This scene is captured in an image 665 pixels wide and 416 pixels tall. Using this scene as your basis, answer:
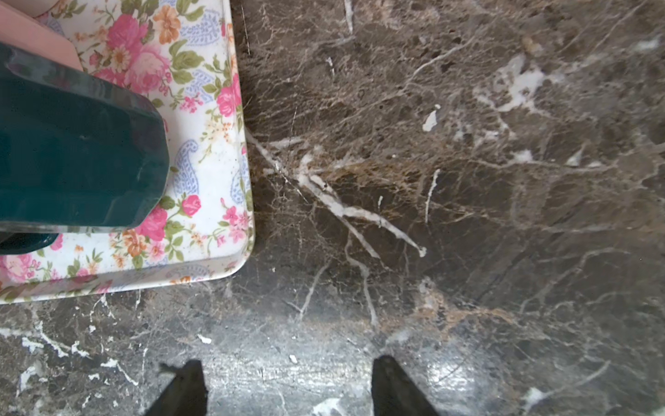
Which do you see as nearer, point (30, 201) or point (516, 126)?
point (30, 201)

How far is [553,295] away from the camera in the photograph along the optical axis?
6.77 inches

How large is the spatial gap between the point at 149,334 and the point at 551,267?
23.5 centimetres

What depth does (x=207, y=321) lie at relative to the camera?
0.188 meters

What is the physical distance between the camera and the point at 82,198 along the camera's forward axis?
12.8 centimetres

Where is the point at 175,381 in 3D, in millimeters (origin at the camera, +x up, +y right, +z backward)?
(-42, -41, -77)

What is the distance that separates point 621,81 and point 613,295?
98mm

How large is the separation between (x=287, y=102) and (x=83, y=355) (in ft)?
0.702

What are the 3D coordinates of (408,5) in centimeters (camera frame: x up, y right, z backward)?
(10.9, 4.2, -18.1)

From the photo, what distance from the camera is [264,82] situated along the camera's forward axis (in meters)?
0.187

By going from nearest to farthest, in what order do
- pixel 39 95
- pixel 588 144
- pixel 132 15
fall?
1. pixel 39 95
2. pixel 588 144
3. pixel 132 15

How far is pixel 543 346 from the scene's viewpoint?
172mm

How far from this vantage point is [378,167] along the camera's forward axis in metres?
0.180

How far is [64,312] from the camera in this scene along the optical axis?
7.81 inches

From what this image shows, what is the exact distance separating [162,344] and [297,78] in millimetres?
181

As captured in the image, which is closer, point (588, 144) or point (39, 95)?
point (39, 95)

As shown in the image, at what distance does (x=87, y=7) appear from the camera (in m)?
0.197

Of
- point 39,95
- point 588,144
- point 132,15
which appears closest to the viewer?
point 39,95

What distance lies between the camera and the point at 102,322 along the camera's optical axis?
0.195m

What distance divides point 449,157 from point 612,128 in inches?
2.95

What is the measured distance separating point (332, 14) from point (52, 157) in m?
0.162

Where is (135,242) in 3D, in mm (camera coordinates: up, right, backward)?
(-21, -132, -191)
